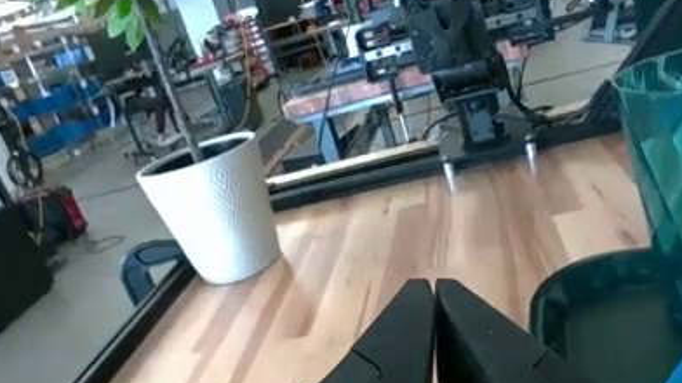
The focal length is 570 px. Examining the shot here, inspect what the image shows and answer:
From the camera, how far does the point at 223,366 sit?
1.559ft

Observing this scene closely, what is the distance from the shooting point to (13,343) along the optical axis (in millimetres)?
3068

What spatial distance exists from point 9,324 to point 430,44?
11.617 ft

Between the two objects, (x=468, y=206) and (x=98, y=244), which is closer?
(x=468, y=206)

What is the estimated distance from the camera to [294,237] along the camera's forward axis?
0.704m

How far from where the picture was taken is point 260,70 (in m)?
4.974

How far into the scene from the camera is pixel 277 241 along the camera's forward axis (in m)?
0.669

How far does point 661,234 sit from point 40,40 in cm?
570.3

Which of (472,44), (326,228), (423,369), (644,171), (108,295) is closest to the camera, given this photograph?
(423,369)

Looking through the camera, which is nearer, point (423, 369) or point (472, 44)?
point (423, 369)

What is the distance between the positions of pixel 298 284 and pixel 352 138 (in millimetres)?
1683

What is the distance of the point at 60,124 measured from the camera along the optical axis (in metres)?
5.259

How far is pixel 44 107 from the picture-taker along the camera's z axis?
5.204m

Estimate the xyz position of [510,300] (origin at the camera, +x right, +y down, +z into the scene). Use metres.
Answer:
(0.133, 0.085, 0.428)

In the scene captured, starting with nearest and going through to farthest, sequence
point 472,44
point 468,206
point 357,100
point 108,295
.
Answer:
point 472,44 → point 468,206 → point 357,100 → point 108,295

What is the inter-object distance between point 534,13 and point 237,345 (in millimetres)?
427

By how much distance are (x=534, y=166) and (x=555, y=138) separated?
7.3 cm

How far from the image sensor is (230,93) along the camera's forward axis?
16.316 ft

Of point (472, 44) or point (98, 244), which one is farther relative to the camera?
point (98, 244)

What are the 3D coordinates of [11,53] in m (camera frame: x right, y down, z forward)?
(-2.820, -1.186, 5.080)

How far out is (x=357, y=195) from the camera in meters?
0.779

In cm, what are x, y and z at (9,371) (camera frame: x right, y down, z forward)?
(-157.2, 86.0, 276.7)

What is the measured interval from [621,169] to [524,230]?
5.98 inches
